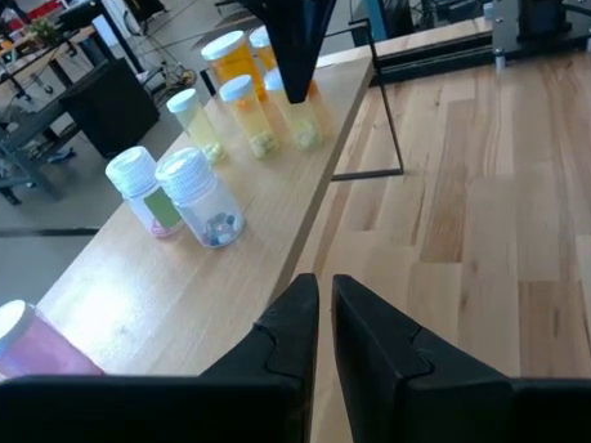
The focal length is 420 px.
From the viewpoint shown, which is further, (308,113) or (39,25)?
(39,25)

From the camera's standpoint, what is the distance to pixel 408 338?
0.070 meters

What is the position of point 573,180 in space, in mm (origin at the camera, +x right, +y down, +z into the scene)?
(260, -38, 389)

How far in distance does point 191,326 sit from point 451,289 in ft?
0.751

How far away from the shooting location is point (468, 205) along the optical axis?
0.418m

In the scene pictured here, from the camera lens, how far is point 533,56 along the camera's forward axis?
1.830 feet

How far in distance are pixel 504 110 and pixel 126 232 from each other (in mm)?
450

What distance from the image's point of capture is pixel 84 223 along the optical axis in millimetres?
2486

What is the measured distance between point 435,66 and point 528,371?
1.572 feet

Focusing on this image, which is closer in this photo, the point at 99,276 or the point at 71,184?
the point at 99,276

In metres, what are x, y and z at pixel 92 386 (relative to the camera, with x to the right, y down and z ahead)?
(-0.017, 0.014, 0.034)

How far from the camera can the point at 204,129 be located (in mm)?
354

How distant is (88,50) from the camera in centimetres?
332.0

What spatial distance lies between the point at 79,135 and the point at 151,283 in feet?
12.888

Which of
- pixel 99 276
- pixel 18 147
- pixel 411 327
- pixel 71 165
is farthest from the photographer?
pixel 71 165

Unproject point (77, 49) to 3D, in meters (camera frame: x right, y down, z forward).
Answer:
(-1.762, -1.391, 3.334)

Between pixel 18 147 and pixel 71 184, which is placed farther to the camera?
pixel 71 184

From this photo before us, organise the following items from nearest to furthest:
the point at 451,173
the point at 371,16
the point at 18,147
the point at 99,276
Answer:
the point at 99,276, the point at 451,173, the point at 371,16, the point at 18,147

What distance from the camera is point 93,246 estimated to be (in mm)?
337

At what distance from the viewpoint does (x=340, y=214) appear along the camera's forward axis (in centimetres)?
48.1

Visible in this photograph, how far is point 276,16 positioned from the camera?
25.1 centimetres

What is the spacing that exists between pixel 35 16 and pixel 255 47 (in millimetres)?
3772

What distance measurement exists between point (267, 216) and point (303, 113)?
3.65 inches
